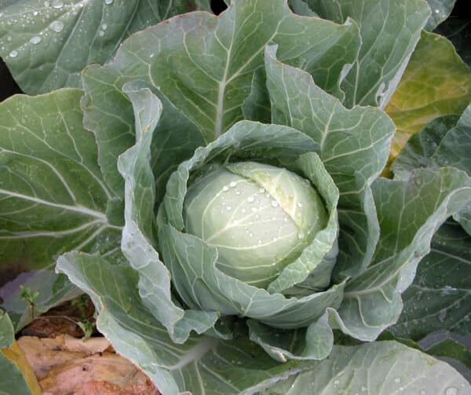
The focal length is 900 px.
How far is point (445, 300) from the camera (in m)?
1.17
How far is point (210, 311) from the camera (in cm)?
97.0
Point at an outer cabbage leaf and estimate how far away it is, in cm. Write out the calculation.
Position in the image: (146, 218)
Edge pixels: (134, 82), (174, 341)
Size in the image = √((174 - 134)² + (341 - 82)²) = 262 px
True size ≈ 27.0 cm
Distance from the camera = focal length × true size / size in the image = 900 × 27.0 / 262 = 92.7 cm
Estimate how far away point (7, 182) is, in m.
1.07
